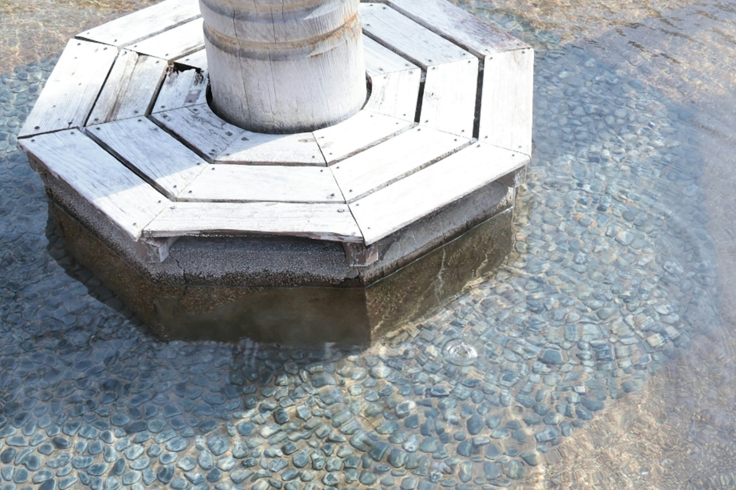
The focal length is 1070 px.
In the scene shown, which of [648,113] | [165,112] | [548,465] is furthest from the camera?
[648,113]

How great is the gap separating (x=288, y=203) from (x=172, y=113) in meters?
0.69

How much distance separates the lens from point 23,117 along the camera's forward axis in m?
4.76

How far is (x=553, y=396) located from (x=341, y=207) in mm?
880

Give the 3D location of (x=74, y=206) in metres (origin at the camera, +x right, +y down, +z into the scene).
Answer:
(-0.94, -0.12, 3.73)

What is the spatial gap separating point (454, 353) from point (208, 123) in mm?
1123

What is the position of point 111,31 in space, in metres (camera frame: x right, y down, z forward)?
(-0.95, -0.81, 4.31)

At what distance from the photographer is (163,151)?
11.8 feet

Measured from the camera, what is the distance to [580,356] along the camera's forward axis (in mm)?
3418

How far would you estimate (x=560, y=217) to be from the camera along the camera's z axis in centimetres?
397

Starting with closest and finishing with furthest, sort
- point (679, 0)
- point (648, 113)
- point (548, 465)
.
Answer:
point (548, 465) → point (648, 113) → point (679, 0)

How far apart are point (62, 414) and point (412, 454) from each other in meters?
1.08

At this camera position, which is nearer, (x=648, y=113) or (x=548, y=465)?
(x=548, y=465)

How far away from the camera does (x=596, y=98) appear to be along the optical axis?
15.1 feet

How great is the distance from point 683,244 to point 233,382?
5.45 feet

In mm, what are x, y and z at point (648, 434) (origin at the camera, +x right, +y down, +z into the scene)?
(854, 581, 3165)

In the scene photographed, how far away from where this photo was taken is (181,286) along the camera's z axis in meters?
3.54

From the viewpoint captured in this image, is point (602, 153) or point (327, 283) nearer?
point (327, 283)

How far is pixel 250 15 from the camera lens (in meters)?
3.34

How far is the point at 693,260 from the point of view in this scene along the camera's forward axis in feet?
12.3

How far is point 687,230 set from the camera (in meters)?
3.87

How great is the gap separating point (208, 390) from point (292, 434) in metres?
0.34
